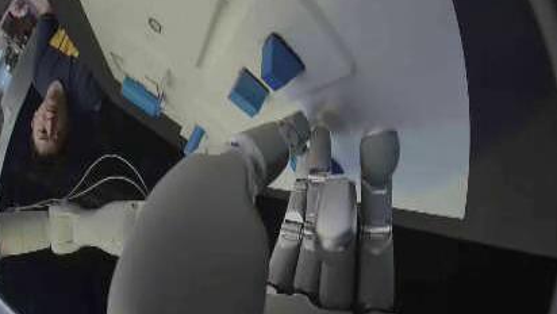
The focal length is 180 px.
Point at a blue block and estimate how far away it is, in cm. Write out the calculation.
Position in the image: (280, 64)
Edge pixels: (263, 48), (290, 79)
Size in the image = sqrt((290 - 263)^2 + (79 - 48)^2) = 41 px
Physical size ≈ 1.8 cm
Distance = focal length * physical size / size in the image = 180 * 1.8 / 41 = 7.9 cm
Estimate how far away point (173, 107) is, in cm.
25.9
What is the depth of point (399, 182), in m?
0.13
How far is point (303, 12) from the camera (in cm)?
6.2
